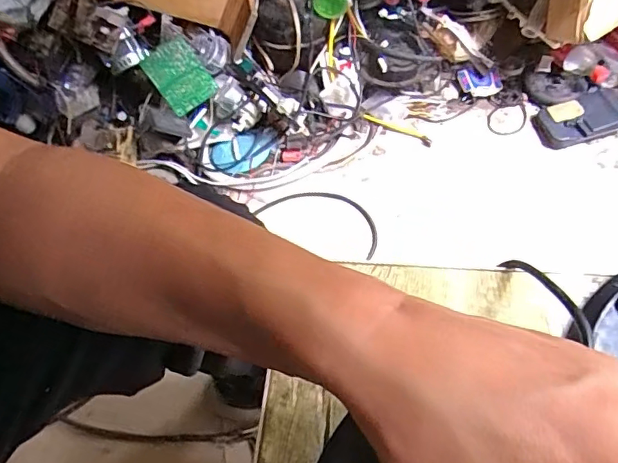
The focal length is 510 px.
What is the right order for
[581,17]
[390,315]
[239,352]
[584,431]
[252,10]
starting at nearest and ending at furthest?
1. [584,431]
2. [390,315]
3. [239,352]
4. [581,17]
5. [252,10]

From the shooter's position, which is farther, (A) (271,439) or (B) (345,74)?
(B) (345,74)

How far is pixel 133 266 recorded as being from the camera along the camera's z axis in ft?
0.798

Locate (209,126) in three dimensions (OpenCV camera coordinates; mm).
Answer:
(-195, -212, 1036)

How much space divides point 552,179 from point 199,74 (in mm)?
726

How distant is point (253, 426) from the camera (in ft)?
2.567

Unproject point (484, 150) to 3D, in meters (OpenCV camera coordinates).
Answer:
(0.369, -0.170, 1.028)

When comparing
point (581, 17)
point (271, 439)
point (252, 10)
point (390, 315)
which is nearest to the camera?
point (390, 315)

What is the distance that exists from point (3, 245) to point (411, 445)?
0.748ft

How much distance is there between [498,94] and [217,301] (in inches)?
39.84

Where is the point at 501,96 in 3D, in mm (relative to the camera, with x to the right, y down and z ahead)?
(423, -297, 1062)

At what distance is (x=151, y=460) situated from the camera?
0.783 meters

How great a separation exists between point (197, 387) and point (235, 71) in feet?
1.944

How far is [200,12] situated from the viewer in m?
1.031

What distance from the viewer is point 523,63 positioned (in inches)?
41.81

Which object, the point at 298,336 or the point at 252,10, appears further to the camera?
the point at 252,10

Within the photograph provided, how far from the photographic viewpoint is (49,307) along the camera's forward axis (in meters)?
0.283

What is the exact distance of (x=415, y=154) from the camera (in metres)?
1.042

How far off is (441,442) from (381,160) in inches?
35.78

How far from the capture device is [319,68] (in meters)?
1.043

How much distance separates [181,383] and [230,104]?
51.5 cm

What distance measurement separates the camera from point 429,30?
3.335 ft

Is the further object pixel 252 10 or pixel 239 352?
pixel 252 10
